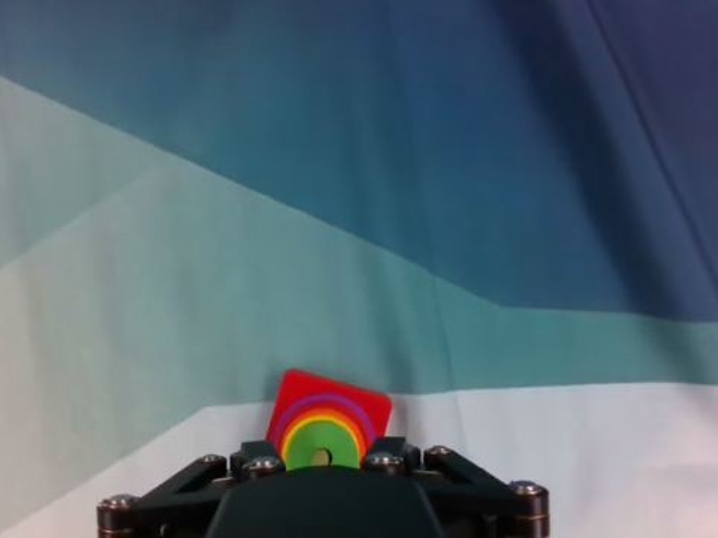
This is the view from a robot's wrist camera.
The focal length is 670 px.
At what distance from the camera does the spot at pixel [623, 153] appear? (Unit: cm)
37.0cm from the camera.
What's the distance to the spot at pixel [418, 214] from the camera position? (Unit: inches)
It's about 14.4in away.
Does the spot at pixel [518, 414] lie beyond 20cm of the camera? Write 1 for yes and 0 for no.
1
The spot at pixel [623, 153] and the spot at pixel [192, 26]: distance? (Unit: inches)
9.5in or so.
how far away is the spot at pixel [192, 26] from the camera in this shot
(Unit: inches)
About 14.3in from the camera.
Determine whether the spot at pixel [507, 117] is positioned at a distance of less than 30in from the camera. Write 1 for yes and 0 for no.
1
